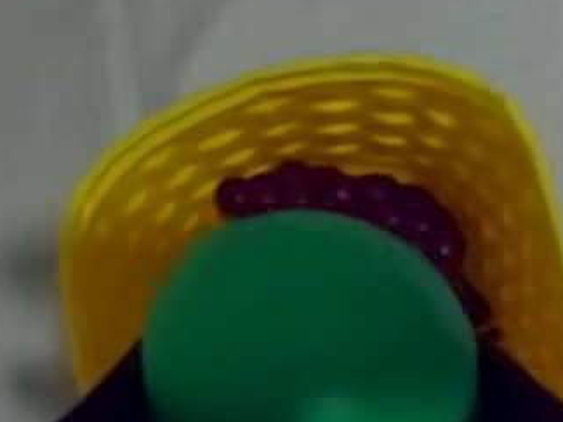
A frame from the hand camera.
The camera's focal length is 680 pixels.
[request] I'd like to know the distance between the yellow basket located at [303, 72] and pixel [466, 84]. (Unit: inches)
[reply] About 2.6 in, straight-line.
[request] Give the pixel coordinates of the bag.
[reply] I can't see the bag here.
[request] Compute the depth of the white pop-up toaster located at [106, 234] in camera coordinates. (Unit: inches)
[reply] The camera can't see the white pop-up toaster from here.
